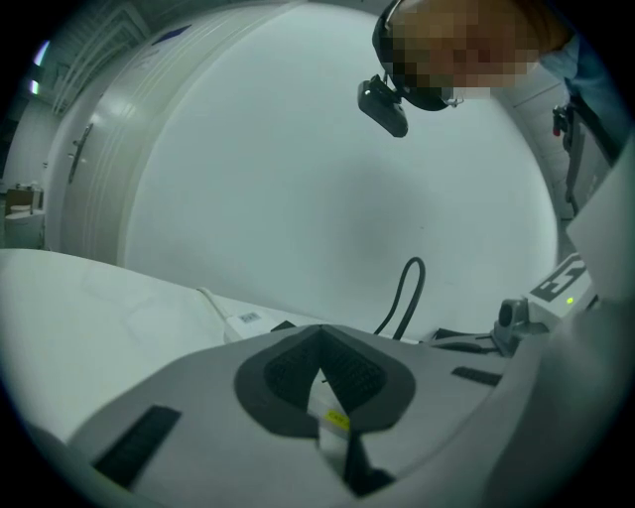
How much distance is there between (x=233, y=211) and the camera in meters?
0.240

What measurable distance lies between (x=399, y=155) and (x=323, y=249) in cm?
24.1

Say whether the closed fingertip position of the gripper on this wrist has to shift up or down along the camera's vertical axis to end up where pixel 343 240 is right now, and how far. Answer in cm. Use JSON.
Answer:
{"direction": "up", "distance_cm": 7.4}

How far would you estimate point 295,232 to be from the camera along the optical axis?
0.251 m

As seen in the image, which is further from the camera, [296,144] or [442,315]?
[442,315]

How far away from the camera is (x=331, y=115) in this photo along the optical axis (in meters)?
0.229

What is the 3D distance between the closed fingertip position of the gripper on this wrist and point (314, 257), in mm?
156

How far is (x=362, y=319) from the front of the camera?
286 millimetres

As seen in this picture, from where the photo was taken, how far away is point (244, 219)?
0.243 m

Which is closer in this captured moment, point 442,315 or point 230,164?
point 230,164

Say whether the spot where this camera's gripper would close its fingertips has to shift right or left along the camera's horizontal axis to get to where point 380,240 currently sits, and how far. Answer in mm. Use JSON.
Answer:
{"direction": "right", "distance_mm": 104}

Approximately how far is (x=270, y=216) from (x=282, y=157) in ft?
0.356

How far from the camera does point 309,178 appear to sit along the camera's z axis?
240mm

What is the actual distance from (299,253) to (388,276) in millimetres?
175

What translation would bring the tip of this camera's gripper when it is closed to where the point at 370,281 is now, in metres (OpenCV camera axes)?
(0.089, 0.001, 0.161)

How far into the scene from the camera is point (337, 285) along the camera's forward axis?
0.885 feet

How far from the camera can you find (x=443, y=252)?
0.274m

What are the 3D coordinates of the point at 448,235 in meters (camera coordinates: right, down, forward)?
(0.288, -0.038, 0.270)

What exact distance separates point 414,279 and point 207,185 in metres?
0.445

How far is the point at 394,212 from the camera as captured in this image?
257 millimetres

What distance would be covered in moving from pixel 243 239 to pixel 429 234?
1.185ft

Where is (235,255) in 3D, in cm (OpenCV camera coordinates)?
(-15.3, 0.5, 25.4)

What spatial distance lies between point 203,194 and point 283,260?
198 mm

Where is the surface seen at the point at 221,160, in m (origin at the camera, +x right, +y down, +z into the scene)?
(-0.181, -0.172, 0.224)
